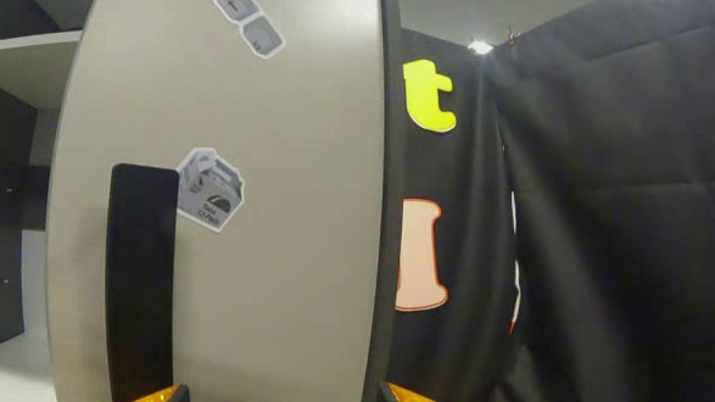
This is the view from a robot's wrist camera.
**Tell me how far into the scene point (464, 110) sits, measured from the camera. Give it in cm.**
That's 115.3 cm.

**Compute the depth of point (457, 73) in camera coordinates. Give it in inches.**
46.8 in from the camera.

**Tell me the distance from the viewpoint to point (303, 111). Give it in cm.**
Roughly 28.0 cm from the viewpoint.

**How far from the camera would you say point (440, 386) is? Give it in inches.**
The depth is 35.5 in.

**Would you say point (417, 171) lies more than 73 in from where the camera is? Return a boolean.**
False

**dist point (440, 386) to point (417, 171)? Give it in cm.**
64.4 cm

